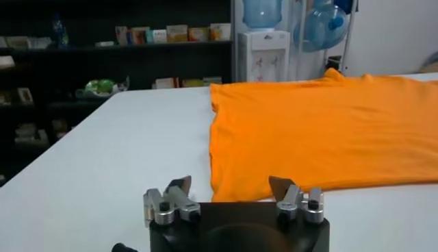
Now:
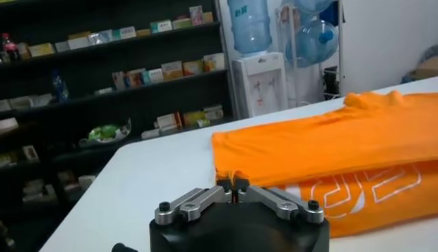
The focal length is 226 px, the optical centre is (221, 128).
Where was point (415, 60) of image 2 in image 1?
[419, 63]
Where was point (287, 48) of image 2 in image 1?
[295, 29]
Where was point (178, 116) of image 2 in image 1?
[177, 82]
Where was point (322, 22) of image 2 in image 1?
[335, 7]
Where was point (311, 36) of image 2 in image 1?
[321, 20]
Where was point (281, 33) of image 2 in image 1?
[292, 13]
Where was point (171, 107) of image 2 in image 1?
[171, 73]
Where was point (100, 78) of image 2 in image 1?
[103, 30]
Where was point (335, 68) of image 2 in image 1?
[339, 57]
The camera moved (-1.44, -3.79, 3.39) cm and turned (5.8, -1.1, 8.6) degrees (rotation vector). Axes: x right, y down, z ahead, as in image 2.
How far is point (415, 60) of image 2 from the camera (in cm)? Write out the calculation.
Match in image 1: (419, 63)
Lens distortion: small
Corrected for the turn = (419, 63) rotated by (-5.8, 1.1, -8.6) degrees = (410, 58)
Shift in x = 410 - 415 = -5 px, too small to triangulate
Estimated depth ≈ 199.7 cm
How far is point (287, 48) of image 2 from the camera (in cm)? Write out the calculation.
Match in image 1: (295, 29)
Lens distortion: small
Corrected for the turn = (295, 29) rotated by (-5.8, 1.1, -8.6) degrees = (283, 45)
Shift in x = 283 - 287 = -4 px, too small to triangulate
Estimated depth ≈ 164.7 cm
